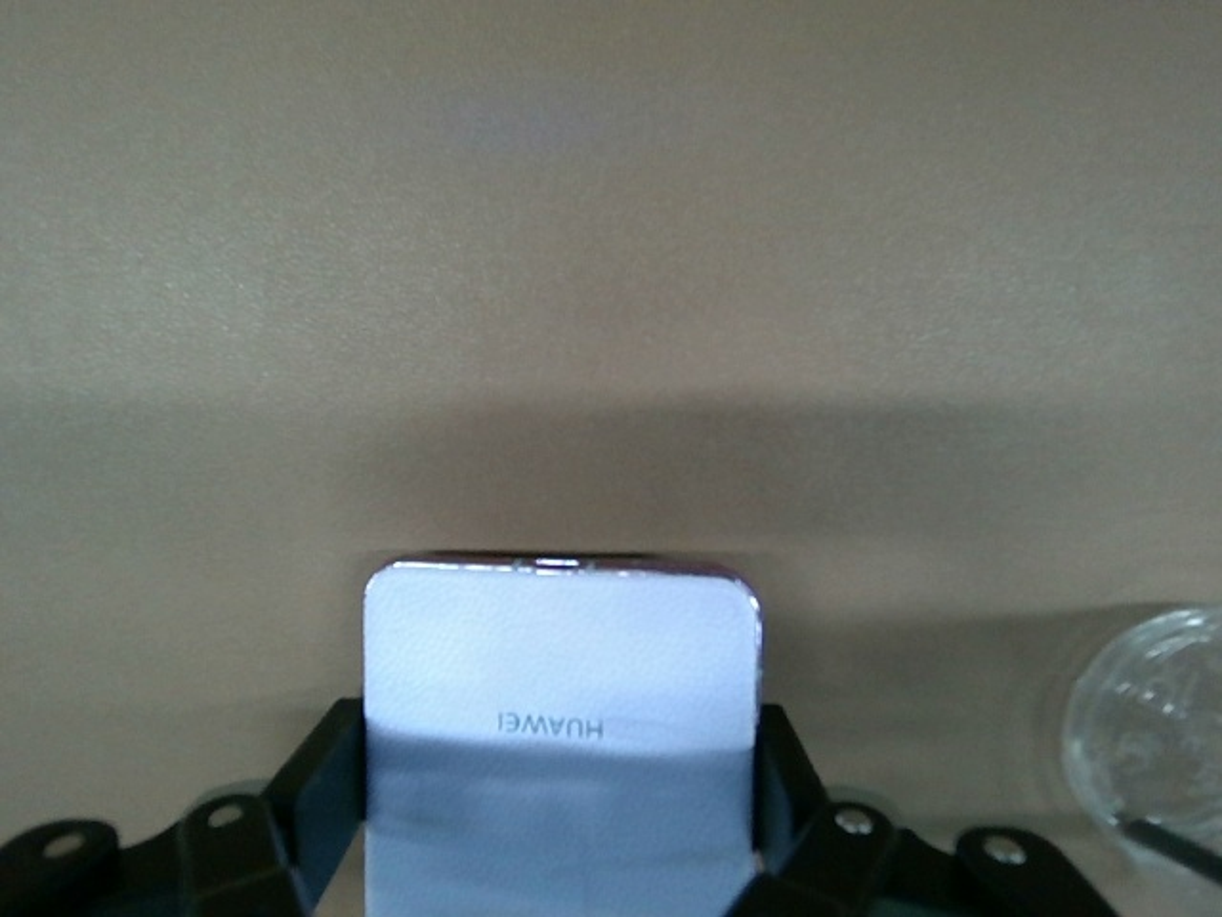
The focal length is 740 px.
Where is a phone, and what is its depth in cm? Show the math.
Location: (562, 705)
Edges: (367, 735), (755, 735)
Size in pixels = 755 − 367 = 388 px
Real size ≈ 7.0 cm
Distance from the camera = focal length × real size / size in pixels = 740 × 7.0 / 388 = 13.4 cm
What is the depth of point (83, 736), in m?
0.15
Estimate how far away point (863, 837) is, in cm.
10.4
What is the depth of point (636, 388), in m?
0.15
